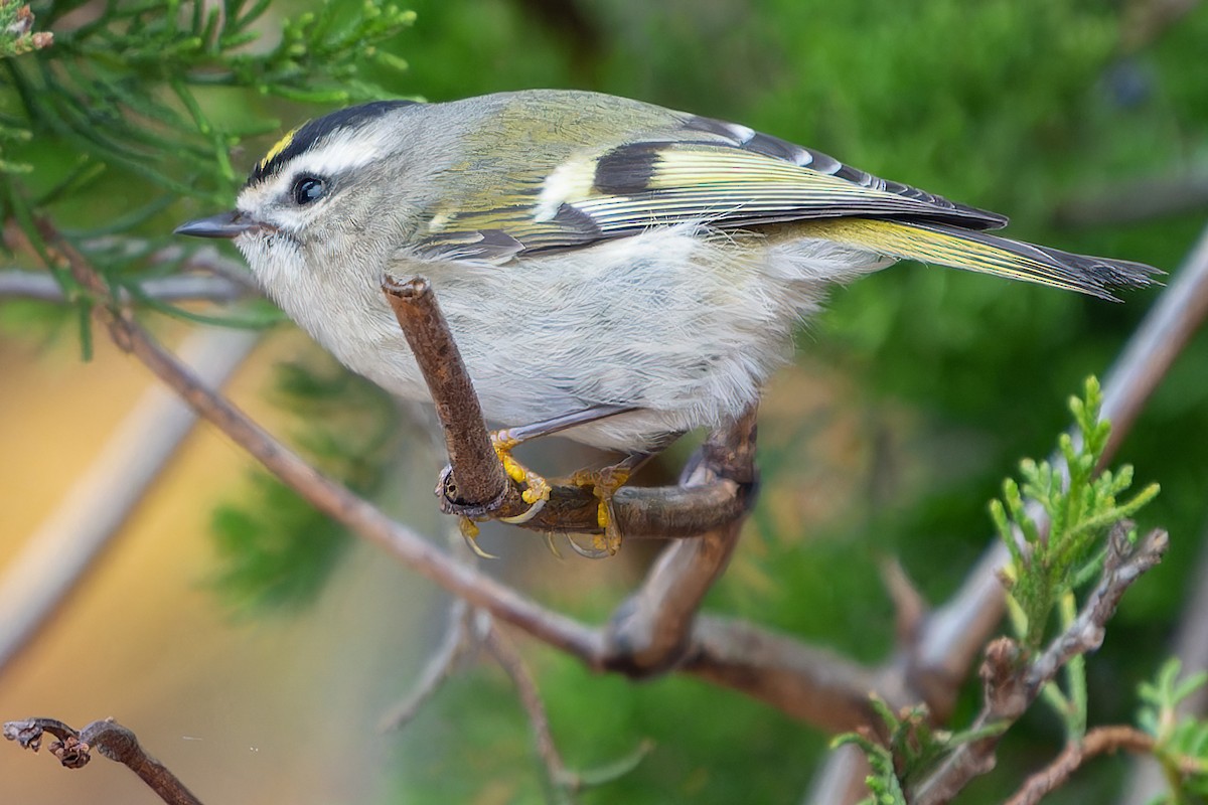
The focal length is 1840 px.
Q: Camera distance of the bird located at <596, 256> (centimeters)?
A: about 16.7 cm
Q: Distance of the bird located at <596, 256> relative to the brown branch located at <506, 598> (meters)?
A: about 0.041 m
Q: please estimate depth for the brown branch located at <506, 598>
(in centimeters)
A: about 19.0 cm
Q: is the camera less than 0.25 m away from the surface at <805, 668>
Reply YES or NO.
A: YES
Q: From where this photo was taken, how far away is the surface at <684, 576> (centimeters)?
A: about 17.5 cm
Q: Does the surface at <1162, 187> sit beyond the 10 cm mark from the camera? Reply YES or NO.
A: YES
